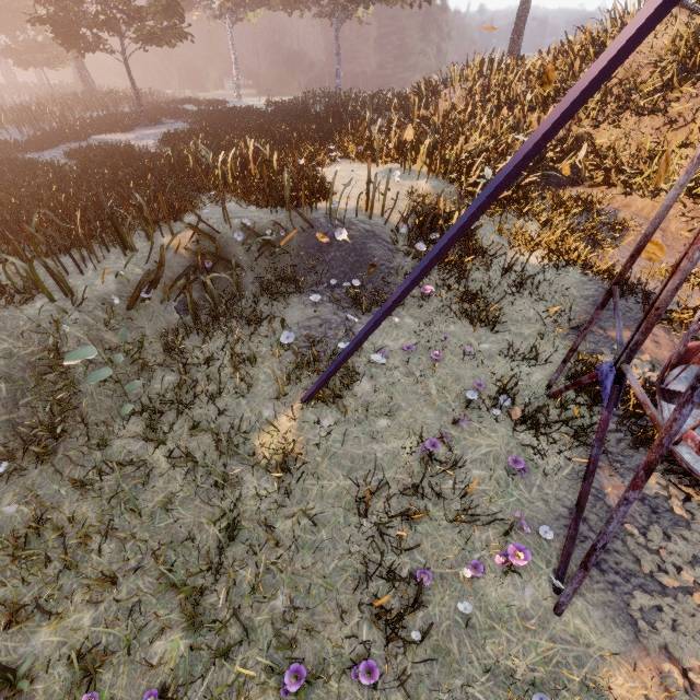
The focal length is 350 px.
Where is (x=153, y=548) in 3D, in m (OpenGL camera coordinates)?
(-2.15, -2.18, -3.84)

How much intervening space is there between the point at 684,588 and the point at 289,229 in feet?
28.4

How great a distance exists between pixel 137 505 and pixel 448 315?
590cm

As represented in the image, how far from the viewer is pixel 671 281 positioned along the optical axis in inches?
102

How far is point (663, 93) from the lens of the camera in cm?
1101

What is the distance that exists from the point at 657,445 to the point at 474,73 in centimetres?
1815

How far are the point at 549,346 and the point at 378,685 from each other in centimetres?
544

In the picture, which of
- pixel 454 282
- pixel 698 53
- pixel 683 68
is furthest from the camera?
pixel 683 68

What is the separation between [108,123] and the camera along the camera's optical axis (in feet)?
65.6

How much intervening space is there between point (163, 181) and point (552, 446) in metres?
11.7

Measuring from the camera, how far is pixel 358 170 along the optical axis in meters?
11.6

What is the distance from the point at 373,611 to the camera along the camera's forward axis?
3344 millimetres

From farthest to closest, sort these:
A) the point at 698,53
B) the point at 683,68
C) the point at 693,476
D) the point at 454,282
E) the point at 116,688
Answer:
the point at 683,68
the point at 698,53
the point at 454,282
the point at 693,476
the point at 116,688

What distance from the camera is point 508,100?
15180 millimetres

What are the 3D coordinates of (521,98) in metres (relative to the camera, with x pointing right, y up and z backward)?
(6.61, 9.69, -13.52)

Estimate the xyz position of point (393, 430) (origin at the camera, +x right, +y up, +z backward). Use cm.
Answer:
(61, -113, -493)

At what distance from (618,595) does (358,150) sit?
1329 cm

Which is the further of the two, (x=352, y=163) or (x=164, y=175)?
(x=352, y=163)

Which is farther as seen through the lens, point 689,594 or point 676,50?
point 676,50

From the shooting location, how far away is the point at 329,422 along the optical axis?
199 inches

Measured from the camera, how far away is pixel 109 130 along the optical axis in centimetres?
1902

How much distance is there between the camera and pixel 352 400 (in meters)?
5.36

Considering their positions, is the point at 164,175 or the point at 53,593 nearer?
the point at 53,593
